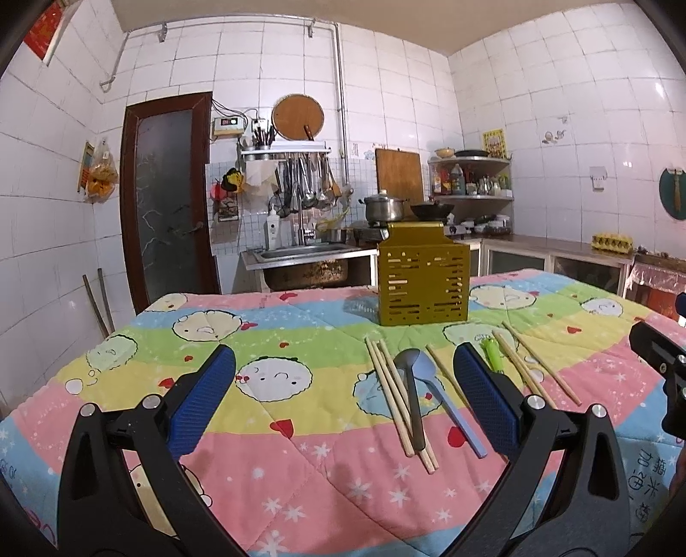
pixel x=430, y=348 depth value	0.33 m
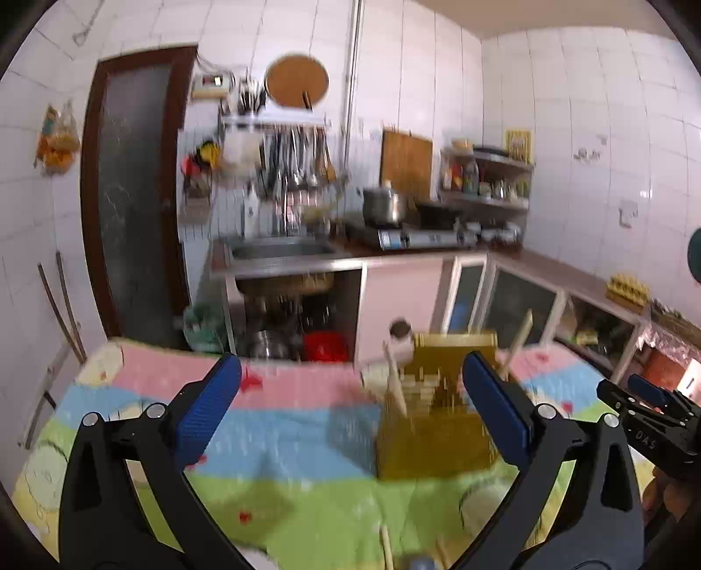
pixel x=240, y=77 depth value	1.06 m
